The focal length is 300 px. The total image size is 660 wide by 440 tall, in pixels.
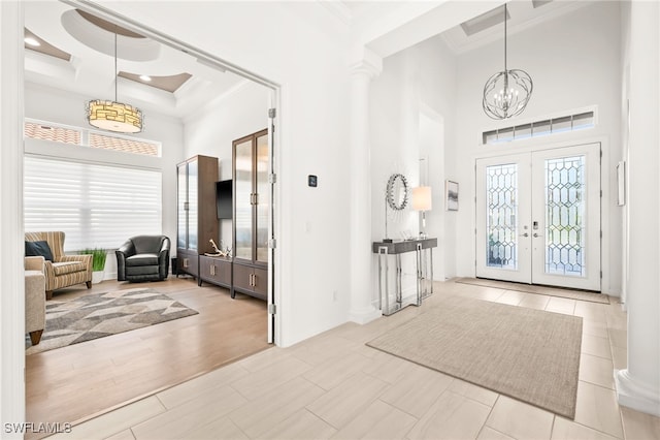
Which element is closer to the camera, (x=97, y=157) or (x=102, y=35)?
(x=102, y=35)

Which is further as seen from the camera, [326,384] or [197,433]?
[326,384]

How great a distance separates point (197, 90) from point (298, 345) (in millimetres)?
5328

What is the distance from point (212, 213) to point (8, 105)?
14.5 feet

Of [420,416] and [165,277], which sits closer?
[420,416]

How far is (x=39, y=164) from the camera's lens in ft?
17.2

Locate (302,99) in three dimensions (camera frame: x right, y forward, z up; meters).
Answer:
(-0.27, 2.94, 1.18)

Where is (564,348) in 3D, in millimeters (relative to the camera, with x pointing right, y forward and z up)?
(2104, 2676, -1152)

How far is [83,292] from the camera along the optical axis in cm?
483

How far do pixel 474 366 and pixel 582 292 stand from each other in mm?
3666

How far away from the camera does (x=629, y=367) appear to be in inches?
76.2

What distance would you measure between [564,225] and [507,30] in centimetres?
368

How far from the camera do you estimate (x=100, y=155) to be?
592cm

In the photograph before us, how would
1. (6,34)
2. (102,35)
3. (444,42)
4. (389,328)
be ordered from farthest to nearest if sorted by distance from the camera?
(444,42)
(102,35)
(389,328)
(6,34)

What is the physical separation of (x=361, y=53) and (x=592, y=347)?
367 cm

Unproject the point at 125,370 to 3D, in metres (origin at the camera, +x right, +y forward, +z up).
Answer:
(-1.61, 2.35, -1.18)

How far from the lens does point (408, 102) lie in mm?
4516

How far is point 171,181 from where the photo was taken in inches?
271

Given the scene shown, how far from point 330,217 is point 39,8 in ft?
12.3

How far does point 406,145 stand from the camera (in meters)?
4.45

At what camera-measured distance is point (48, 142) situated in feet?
17.5

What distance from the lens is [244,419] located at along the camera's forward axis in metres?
1.75

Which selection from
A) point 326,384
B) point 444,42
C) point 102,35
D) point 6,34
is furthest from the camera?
point 444,42
